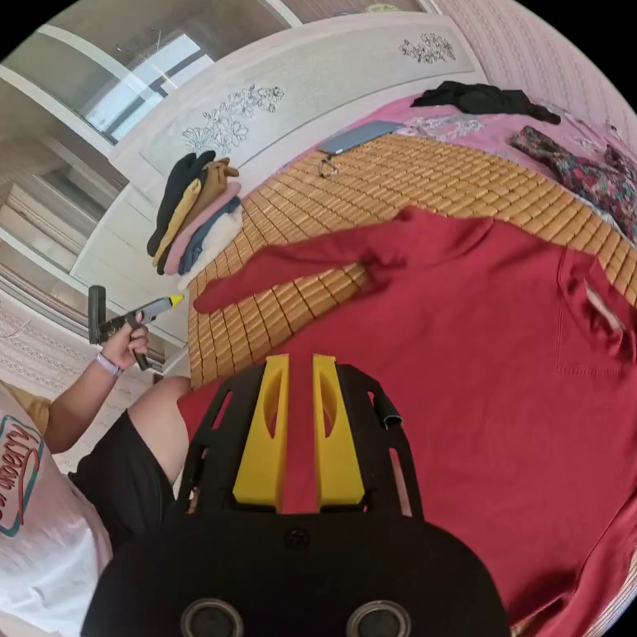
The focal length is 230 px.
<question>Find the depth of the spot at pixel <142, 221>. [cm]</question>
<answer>84.6</answer>
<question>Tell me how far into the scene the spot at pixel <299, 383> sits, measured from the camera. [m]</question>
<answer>0.275</answer>
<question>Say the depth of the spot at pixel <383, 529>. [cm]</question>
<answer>3.9</answer>
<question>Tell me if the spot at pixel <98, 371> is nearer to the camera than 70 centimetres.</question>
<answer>Yes.</answer>
